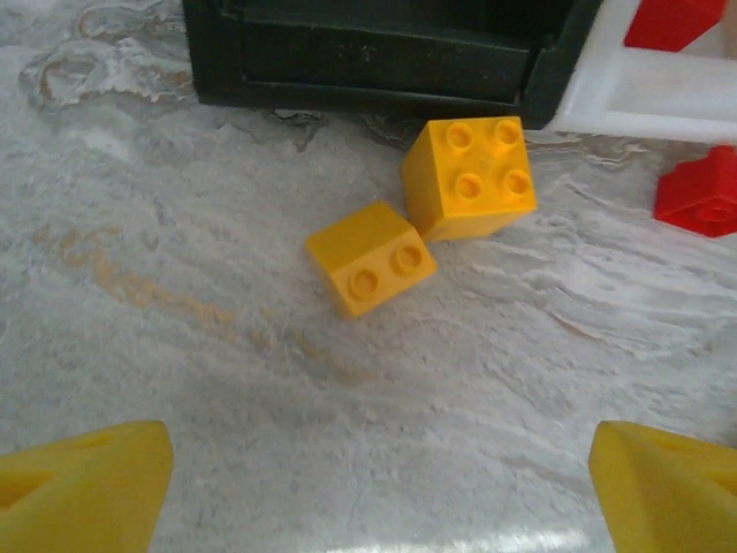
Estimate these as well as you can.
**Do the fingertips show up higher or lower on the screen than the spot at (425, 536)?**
Higher

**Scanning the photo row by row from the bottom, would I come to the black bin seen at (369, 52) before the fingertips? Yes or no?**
No

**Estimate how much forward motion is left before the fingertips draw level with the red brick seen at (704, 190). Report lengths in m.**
0.101 m

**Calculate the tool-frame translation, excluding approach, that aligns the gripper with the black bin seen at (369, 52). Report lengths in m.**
0.004 m left, then 0.074 m up

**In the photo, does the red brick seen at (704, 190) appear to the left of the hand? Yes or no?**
No

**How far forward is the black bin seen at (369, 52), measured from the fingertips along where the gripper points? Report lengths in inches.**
3.4 in

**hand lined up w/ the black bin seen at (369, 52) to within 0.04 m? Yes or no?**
No

